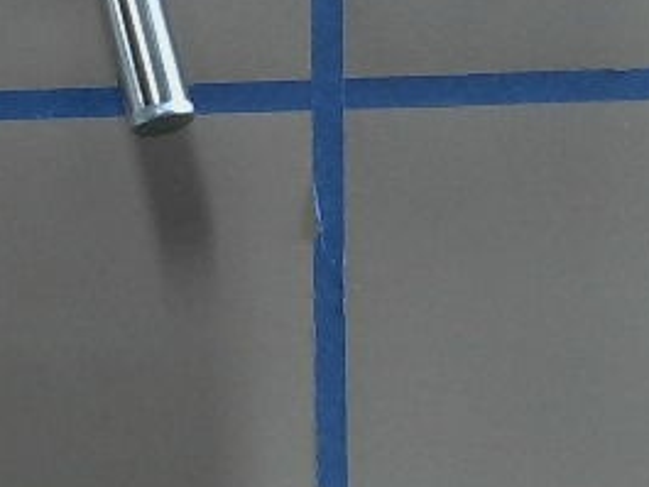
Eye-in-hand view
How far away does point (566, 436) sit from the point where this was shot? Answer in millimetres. Approximately 360 millimetres.
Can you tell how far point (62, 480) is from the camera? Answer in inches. Close to 14.2 inches.
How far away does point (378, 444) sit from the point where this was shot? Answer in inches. I'd say 14.2 inches.
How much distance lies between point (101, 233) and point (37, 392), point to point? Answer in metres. Somewhere around 0.056 metres.
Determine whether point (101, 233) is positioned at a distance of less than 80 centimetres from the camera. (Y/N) Y.
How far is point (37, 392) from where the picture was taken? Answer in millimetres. I'd estimate 361 millimetres.
